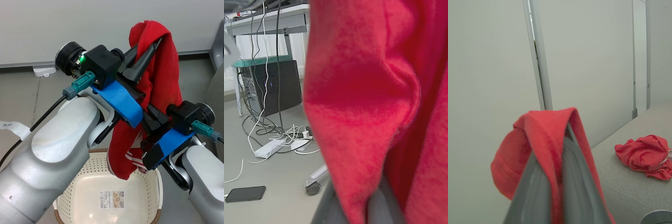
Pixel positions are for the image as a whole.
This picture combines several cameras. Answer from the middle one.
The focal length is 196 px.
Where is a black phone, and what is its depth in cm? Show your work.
Pixel: (245, 193)
Edges: (227, 195), (264, 192)
Size in the image = √((264 − 227)² + (195 − 192)²) = 37 px
Actual size ≈ 17.6 cm
Depth = focal length × actual size / size in the image = 196 × 17.6 / 37 = 93.2 cm
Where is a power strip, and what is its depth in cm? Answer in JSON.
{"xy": [271, 148], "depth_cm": 124.1}
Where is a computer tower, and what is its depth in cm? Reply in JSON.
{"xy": [274, 87], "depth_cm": 184.1}
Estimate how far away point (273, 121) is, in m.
1.727
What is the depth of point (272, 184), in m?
0.967
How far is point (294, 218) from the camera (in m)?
0.772
